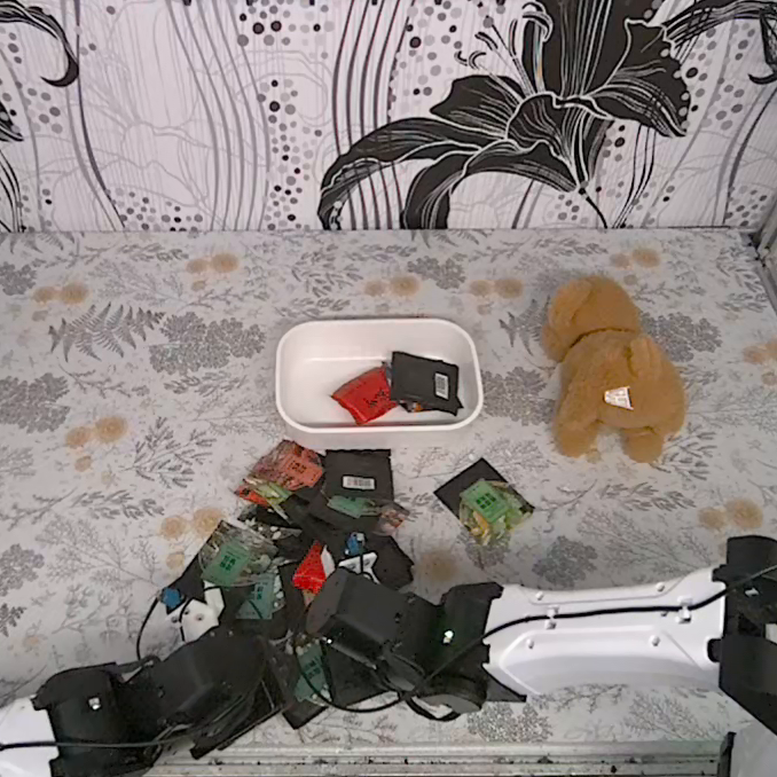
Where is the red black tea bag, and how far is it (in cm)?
(287, 469), 96.8 cm
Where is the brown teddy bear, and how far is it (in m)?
(610, 376), 0.919 m
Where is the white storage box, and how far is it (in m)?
(312, 358), 1.073 m
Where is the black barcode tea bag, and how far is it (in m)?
(358, 483), 0.951 m
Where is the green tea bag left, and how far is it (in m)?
(237, 557), 0.917 m
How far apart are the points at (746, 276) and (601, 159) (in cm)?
26.5
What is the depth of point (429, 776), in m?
0.796
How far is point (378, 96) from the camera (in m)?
1.104
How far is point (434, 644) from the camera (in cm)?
62.6
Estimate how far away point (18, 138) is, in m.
1.131
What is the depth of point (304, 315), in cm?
115.0
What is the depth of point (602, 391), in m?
0.928
